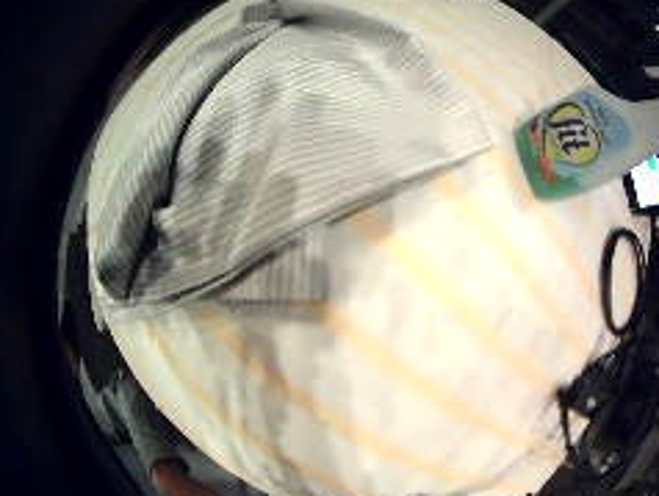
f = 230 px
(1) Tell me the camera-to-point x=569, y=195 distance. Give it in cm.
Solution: 10.8cm
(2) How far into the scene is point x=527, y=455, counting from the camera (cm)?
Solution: 10.3cm
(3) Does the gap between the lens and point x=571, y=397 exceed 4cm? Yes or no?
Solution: yes
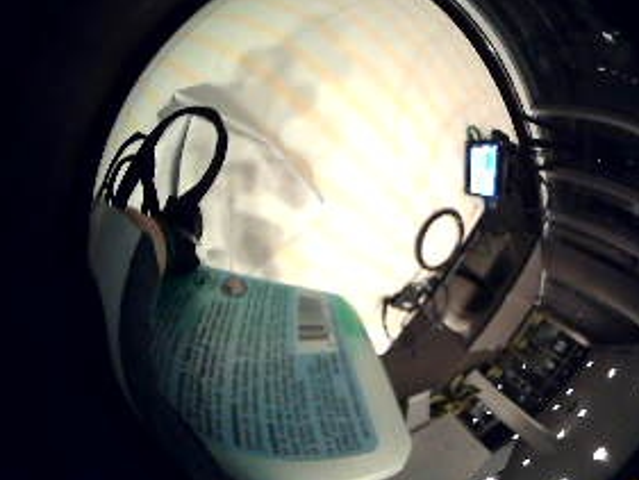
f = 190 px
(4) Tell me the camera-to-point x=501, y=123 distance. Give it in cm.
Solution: 23.6cm
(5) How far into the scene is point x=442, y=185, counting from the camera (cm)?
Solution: 29.1cm
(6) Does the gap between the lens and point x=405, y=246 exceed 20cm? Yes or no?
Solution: yes
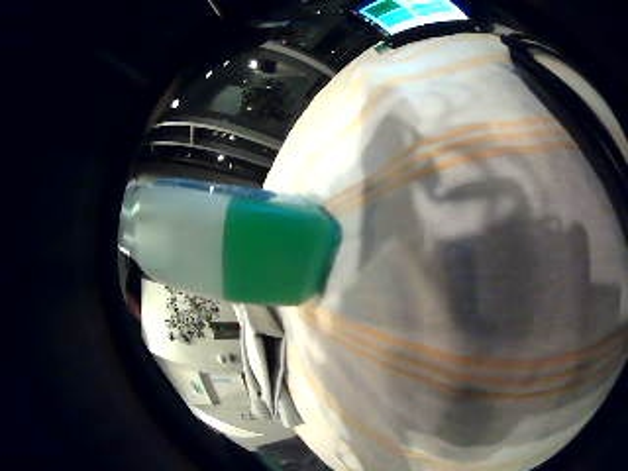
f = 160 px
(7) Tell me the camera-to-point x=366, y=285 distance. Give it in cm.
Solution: 7.2cm
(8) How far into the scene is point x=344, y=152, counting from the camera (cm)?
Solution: 10.1cm
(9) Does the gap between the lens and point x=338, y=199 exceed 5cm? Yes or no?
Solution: yes
